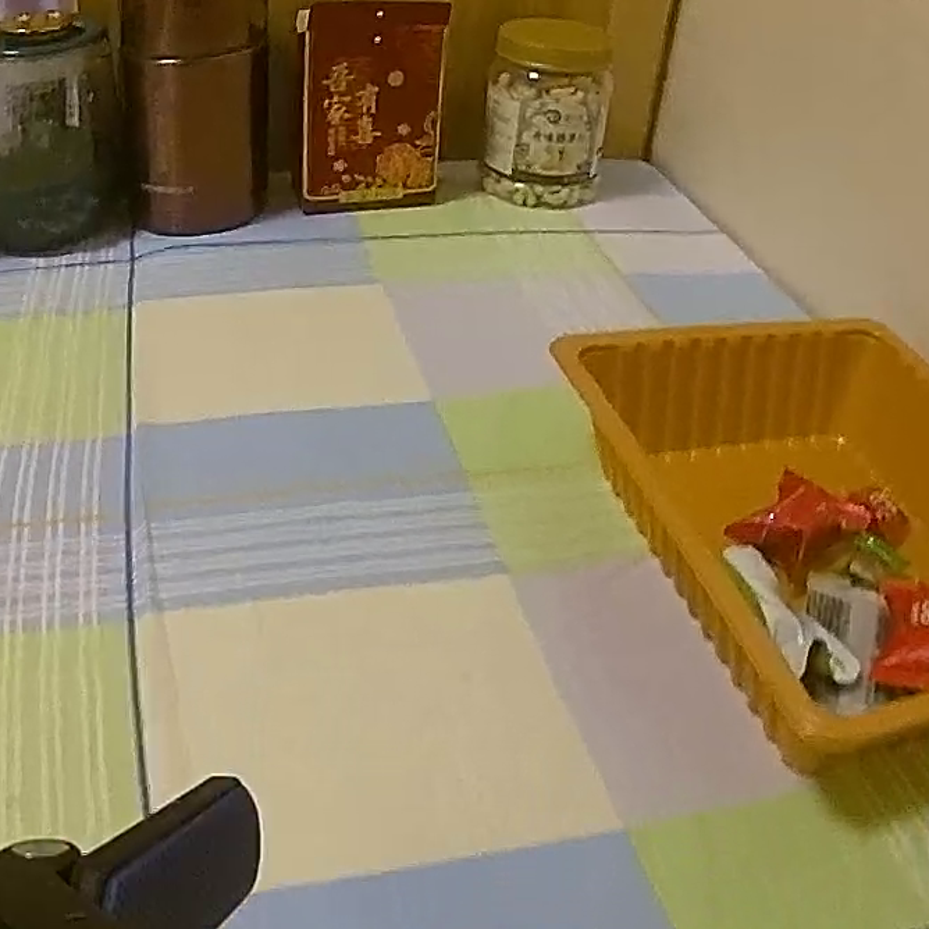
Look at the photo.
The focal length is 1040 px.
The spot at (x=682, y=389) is 3.8 centimeters above the table.
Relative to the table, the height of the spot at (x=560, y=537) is 0.0 centimeters.
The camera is 32.4 centimeters above the table.
